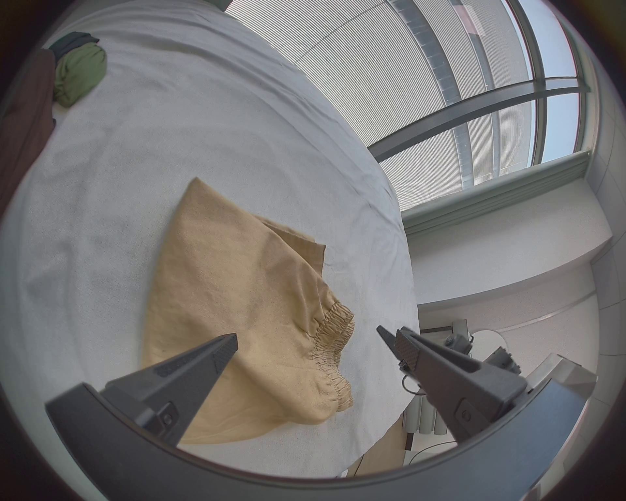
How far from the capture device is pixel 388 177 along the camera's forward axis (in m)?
1.259

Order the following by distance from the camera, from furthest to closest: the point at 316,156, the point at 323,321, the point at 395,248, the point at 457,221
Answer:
the point at 457,221 > the point at 395,248 > the point at 316,156 > the point at 323,321

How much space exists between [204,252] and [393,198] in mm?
1270

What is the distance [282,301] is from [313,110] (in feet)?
2.114

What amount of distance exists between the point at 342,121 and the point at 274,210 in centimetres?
83.9

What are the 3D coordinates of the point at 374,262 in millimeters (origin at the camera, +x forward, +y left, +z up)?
(486, -183, -32)

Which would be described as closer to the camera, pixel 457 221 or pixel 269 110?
pixel 269 110

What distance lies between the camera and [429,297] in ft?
5.055

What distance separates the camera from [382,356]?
38.0 cm

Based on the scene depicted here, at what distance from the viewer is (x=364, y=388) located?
0.970ft

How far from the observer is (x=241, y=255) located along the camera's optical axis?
0.144 metres

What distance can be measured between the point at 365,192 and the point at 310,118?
0.329m

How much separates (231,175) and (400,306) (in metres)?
0.664

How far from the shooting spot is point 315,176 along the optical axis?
1.200 feet

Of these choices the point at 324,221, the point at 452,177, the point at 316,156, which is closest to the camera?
the point at 324,221

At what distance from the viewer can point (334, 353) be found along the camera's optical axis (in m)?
0.214

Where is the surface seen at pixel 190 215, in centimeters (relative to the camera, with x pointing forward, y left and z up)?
(12.3, 10.4, 3.0)

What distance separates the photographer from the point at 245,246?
15.0 centimetres

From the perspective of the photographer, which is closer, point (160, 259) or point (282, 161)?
point (160, 259)

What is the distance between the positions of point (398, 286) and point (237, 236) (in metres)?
0.649

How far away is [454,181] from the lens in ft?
3.833

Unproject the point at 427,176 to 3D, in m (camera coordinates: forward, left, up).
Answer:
(1.188, -0.967, 0.635)

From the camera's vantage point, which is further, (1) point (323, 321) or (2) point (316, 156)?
(2) point (316, 156)
